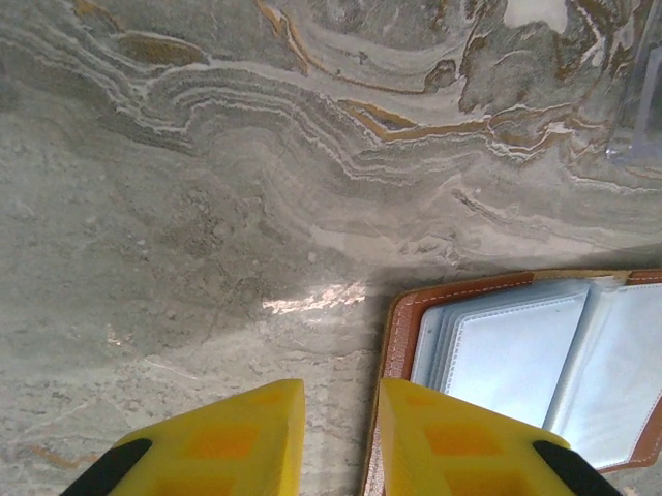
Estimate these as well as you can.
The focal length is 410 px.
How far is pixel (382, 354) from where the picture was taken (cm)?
12.5 cm

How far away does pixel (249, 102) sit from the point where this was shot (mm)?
88 mm

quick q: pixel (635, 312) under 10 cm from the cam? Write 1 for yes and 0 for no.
0

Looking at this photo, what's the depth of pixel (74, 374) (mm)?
96 mm

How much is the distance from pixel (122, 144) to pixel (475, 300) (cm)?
10.5 cm

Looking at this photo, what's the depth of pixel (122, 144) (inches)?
3.2 in

